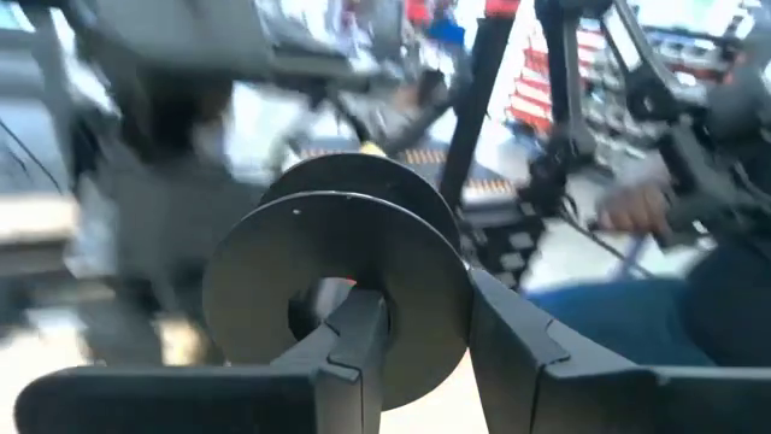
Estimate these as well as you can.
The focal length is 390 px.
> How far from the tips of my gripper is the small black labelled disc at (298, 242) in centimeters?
3.9cm
